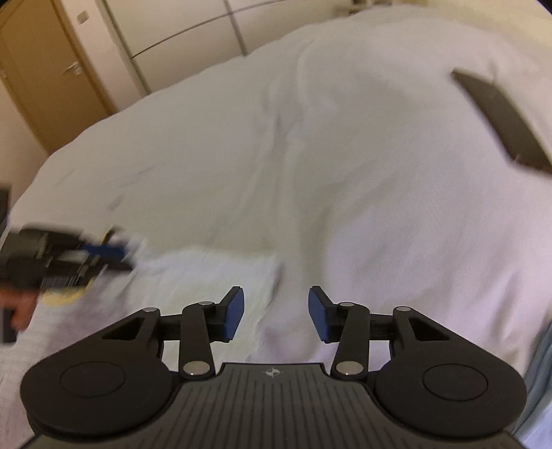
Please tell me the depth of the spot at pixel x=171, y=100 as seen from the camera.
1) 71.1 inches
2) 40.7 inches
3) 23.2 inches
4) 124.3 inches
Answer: 3
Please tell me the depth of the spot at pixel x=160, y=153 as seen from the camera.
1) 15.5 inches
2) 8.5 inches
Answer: 1
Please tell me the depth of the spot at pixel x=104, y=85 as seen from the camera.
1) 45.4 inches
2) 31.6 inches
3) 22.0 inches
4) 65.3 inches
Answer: 1
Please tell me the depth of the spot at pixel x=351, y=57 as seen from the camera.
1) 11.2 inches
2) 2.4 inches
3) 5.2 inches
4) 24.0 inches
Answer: 1
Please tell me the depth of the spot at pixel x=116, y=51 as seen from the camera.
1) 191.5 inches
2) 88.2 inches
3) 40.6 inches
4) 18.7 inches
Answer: 3
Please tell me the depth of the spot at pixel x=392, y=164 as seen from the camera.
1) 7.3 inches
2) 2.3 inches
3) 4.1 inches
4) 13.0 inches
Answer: 1
